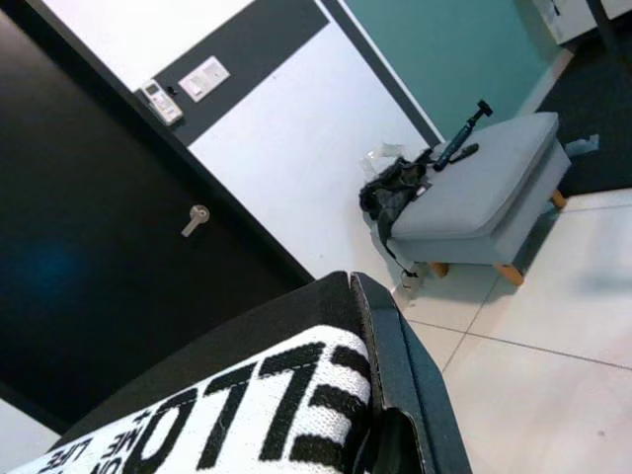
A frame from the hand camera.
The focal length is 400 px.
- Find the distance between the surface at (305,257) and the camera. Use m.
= 1.335
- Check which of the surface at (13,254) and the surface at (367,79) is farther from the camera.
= surface at (367,79)
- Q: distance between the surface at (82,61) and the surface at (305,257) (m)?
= 0.840
